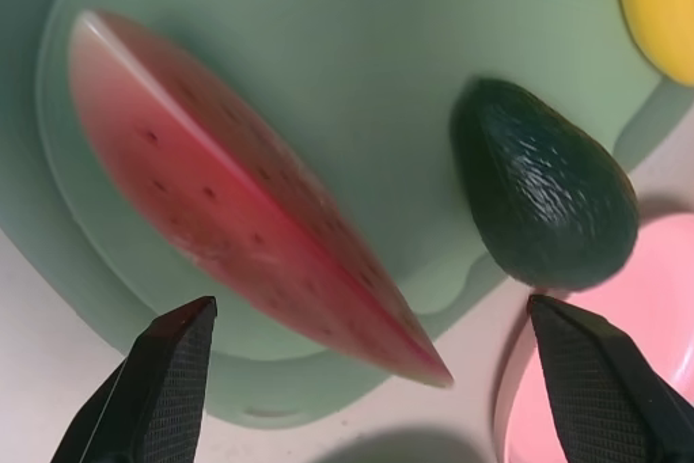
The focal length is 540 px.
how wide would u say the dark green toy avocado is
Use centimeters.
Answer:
5.6
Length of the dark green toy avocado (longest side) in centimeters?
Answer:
8.4
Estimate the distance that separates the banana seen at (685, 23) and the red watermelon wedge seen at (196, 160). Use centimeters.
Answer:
22.0
